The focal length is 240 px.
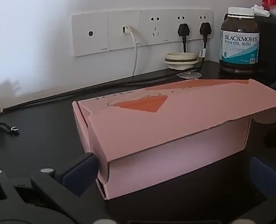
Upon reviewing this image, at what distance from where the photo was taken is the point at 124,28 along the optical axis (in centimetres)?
52.7

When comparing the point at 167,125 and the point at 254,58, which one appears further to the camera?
the point at 254,58

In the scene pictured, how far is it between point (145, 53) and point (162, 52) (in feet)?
0.18

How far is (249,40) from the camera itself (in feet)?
1.60

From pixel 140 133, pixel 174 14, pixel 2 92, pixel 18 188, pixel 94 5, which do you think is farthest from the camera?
pixel 174 14

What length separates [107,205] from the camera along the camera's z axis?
0.21m

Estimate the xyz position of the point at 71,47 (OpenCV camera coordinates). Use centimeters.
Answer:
(-14.6, -13.6, 48.6)

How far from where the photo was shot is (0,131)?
34.1 centimetres

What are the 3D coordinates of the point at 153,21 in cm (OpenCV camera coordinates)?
(3.5, -22.4, 56.2)

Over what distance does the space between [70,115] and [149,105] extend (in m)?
0.24

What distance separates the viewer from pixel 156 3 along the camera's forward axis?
553mm

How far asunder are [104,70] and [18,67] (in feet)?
0.65

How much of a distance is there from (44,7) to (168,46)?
332mm

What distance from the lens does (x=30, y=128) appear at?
1.153 feet

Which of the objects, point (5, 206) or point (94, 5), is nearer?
point (5, 206)

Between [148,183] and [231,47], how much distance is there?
1.371 feet

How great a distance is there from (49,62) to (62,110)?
131 millimetres

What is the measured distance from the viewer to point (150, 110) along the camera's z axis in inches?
7.00

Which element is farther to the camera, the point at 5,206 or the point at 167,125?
the point at 167,125

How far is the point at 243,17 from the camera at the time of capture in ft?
1.60

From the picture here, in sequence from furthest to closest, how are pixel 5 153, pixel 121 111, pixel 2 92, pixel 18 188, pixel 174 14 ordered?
pixel 174 14, pixel 2 92, pixel 5 153, pixel 121 111, pixel 18 188

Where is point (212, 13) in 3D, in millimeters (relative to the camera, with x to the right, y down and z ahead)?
(219, -298, 650)

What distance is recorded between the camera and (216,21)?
0.67 metres
